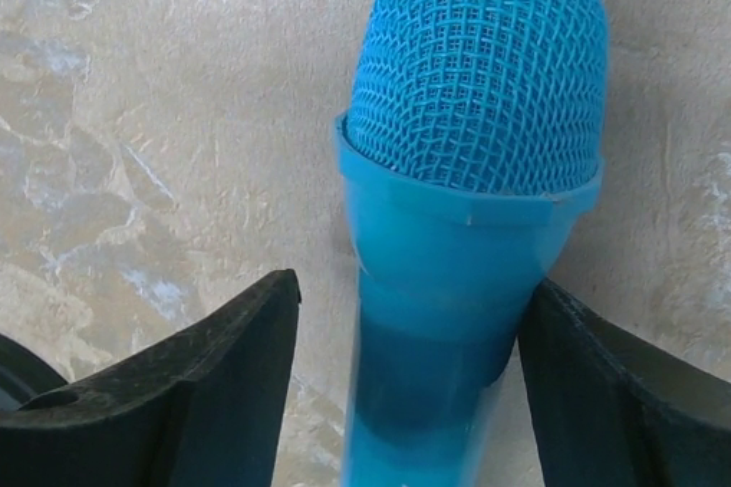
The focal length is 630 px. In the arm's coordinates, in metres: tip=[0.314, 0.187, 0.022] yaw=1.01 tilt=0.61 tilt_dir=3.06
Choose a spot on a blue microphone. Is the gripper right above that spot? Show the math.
Blue microphone: at (467, 128)
Where the gripper would land: (401, 319)
Error right in the image ~ 0.023 m
Error up in the image ~ 0.051 m
Image right, in the arm's axes = (cos(yaw), sin(yaw)) = (cos(1.01), sin(1.01)) = (0.532, 0.847)
Image up, in the arm's axes = (-sin(yaw), cos(yaw)) = (-0.847, 0.532)
Move = error right * image right + error up * image up = 0.023 * (0.532, 0.847) + 0.051 * (-0.847, 0.532) = (-0.031, 0.047) m
New position = tip + move = (0.314, 0.187) + (-0.031, 0.047) = (0.283, 0.234) m
Length of the move = sqrt((-0.031)**2 + 0.047**2) = 0.056 m
Lined up (within 0.02 m)? 0.056 >= 0.02, so no
